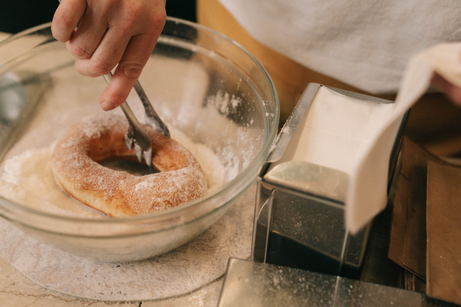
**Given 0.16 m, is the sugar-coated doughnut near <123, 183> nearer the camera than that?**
No.

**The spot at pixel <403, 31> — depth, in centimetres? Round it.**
About 39 cm.

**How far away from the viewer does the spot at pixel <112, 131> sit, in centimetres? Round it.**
About 40 cm.

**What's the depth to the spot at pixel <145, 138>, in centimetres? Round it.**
About 39 cm.

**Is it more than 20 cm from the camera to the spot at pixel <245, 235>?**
Yes.

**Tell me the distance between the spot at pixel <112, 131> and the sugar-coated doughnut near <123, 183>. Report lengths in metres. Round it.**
About 0.07 m.

